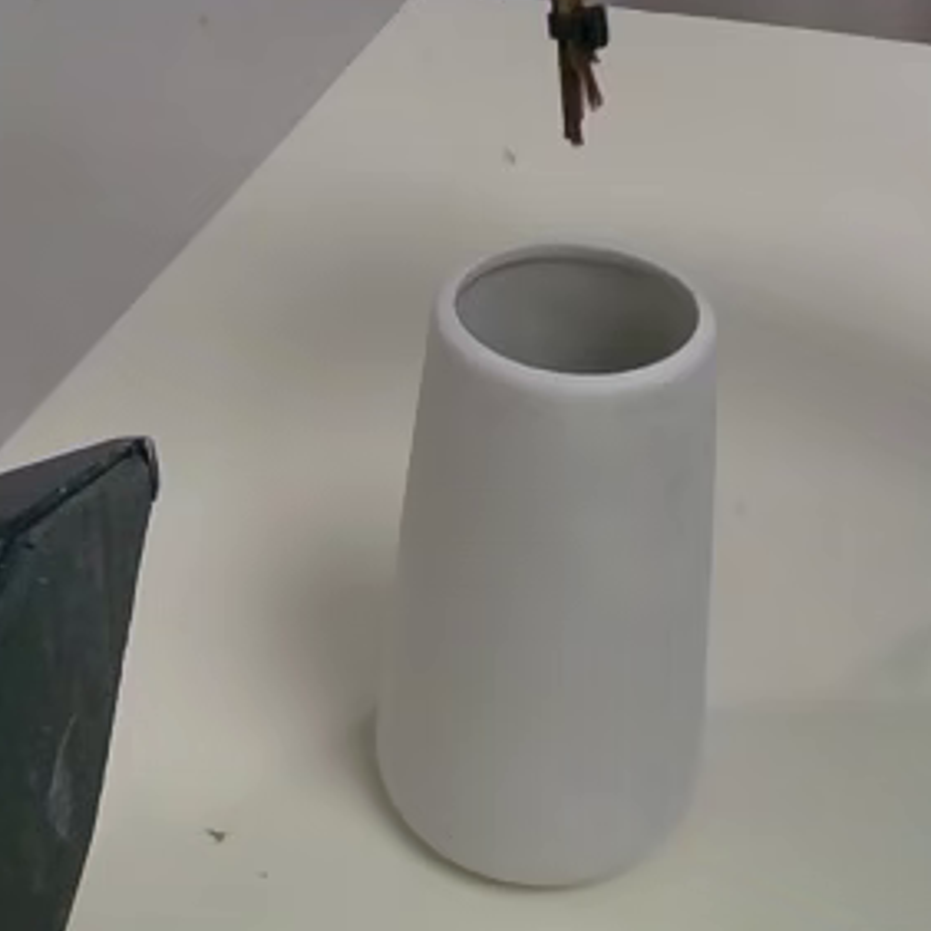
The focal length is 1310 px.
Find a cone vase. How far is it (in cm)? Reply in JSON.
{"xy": [552, 562], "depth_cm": 25.2}
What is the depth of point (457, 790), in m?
0.290
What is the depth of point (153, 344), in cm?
47.7
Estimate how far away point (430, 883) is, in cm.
30.7
